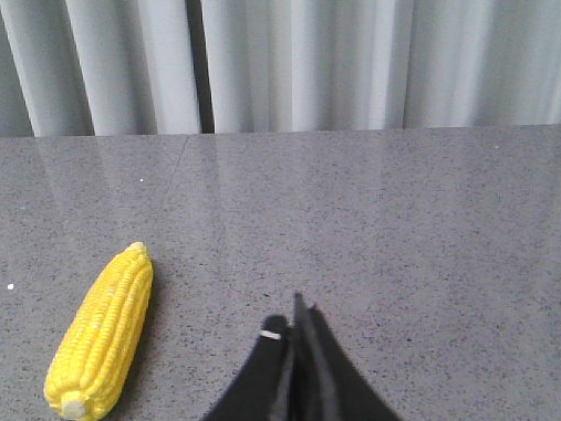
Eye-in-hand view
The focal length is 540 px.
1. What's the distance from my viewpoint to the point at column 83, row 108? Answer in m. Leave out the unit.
0.799
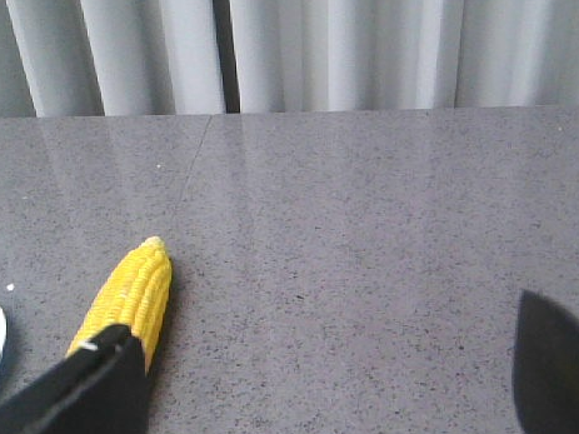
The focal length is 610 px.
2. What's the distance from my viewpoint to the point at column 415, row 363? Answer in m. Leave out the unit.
0.416
